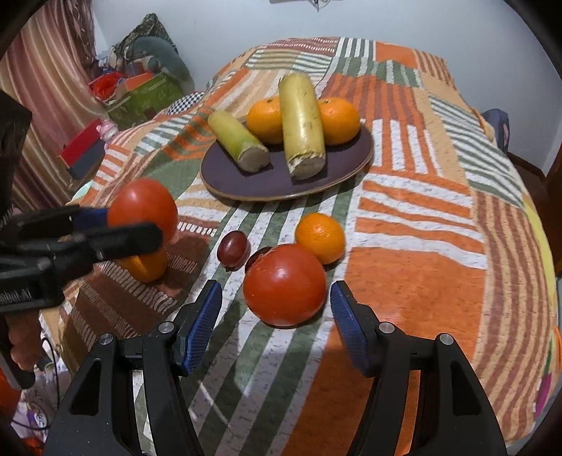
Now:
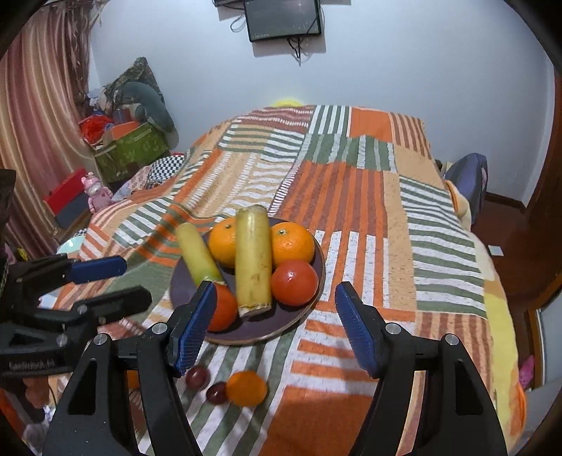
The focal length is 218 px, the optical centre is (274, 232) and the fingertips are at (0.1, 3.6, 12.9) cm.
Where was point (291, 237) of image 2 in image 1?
[336, 105]
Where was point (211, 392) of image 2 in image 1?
[253, 262]
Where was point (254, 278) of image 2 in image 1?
[306, 125]
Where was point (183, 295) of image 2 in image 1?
[218, 171]
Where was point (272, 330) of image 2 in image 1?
[328, 183]
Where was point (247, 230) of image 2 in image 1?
[293, 88]
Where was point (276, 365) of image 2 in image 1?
[337, 223]
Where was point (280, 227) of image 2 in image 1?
[323, 99]
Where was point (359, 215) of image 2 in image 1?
[396, 112]
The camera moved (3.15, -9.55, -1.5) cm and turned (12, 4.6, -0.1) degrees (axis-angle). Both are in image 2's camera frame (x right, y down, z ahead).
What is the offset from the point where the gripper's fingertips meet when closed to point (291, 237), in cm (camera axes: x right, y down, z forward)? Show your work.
Match in image 1: (336, 105)
Lens distortion: too large to triangulate
Depth ≈ 23.5 cm
Right of the camera = (x − centre x) × depth / focal length = (291 − 274) × 23.5 / 218 = 1.8 cm
Down from the camera = (y − centre y) × depth / focal length = (237 − 232) × 23.5 / 218 = 0.5 cm
From the fingertips = (right, down, depth) − fingertips = (1.8, 0.5, 23.5) − (0.1, 3.6, 12.9) = (1.7, -3.1, 10.6) cm
Between the fingers? no
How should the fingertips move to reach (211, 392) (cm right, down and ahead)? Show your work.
Match in image 1: (253, 262)
Lens distortion: too large to triangulate
Depth ≈ 14.9 cm
Right of the camera ≈ -5.7 cm
Down from the camera ≈ 14.4 cm
From the fingertips = (right, down, depth) − fingertips = (-5.7, 14.4, 14.9) − (0.1, 3.6, 12.9) = (-5.8, 10.8, 2.0) cm
Between the fingers? no
